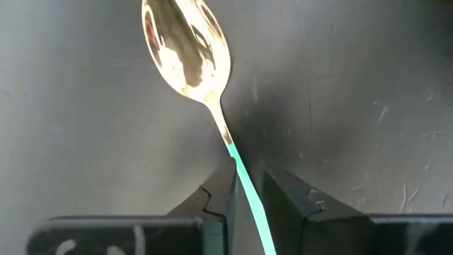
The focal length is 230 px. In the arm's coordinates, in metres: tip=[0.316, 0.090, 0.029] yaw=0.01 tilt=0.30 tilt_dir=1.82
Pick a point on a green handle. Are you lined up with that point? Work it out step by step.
Green handle: pixel (249, 195)
Spot straight below the gripper: (248, 156)
Gap right in the image: about 0.001 m
Gap up in the image: about -0.025 m
Image right, in the arm's axes = (cos(yaw), sin(yaw)) = (cos(0.01), sin(0.01)) = (1.000, 0.010)
Image up, in the arm's axes = (-sin(yaw), cos(yaw)) = (-0.010, 1.000)
Move = gap right * image right + gap up * image up = 0.001 * (1.000, 0.010) + (-0.025) * (-0.010, 1.000) = (0.001, -0.025) m
Goal = tip + move = (0.316, 0.090) + (0.001, -0.025) = (0.317, 0.065) m
Length of the move = sqrt(0.001^2 + (-0.025)^2) = 0.025 m
Lined up (within 0.02 m)? 0.025 >= 0.02, so no
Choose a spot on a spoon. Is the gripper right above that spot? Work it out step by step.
Spoon: pixel (185, 46)
Spot straight below the gripper: (248, 156)
Gap right in the image: about -0.039 m
Gap up in the image: about 0.069 m
Image right, in the arm's axes = (cos(yaw), sin(yaw)) = (cos(0.01), sin(0.01)) = (1.000, 0.010)
Image up, in the arm's axes = (-sin(yaw), cos(yaw)) = (-0.010, 1.000)
Move = gap right * image right + gap up * image up = -0.039 * (1.000, 0.010) + 0.069 * (-0.010, 1.000) = (-0.040, 0.069) m
Goal = tip + move = (0.316, 0.090) + (-0.040, 0.069) = (0.276, 0.159) m
Length of the move = sqrt((-0.040)^2 + 0.069^2) = 0.080 m
Lined up (within 0.02 m)? 0.080 >= 0.02, so no
